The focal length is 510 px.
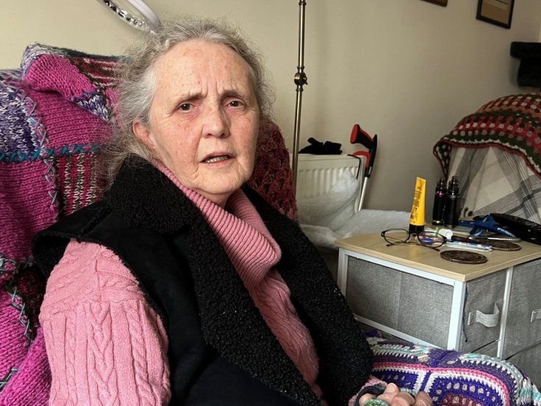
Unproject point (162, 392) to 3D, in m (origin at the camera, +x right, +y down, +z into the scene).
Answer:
(-0.14, 0.24, 0.64)

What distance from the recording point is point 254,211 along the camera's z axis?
3.31 ft

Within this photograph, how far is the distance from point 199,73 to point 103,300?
0.39 metres

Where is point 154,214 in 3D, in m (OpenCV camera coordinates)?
(-0.18, 0.02, 0.77)

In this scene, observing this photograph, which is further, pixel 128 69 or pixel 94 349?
pixel 128 69

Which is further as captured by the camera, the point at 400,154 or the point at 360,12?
the point at 400,154

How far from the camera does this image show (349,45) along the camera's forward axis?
2.13 meters

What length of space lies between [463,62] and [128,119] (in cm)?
235

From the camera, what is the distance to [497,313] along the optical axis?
4.33ft

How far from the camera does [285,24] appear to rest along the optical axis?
1871mm

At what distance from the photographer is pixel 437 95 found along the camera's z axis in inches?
106

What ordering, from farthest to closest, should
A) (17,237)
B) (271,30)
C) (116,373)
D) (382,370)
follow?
(271,30)
(382,370)
(17,237)
(116,373)

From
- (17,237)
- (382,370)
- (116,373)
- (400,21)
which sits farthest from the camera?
(400,21)

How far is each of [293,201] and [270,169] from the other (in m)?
0.13

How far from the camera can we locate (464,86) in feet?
9.32

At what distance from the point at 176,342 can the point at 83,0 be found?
3.43 feet

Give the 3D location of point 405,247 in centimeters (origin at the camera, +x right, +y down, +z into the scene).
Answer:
(37, 12, 144)

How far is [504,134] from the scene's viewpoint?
7.13ft

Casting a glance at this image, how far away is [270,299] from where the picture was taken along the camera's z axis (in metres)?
0.96

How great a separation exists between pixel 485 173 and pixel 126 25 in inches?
63.2

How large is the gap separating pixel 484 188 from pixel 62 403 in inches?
80.1

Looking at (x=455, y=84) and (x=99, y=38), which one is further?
(x=455, y=84)

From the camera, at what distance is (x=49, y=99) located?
87 centimetres
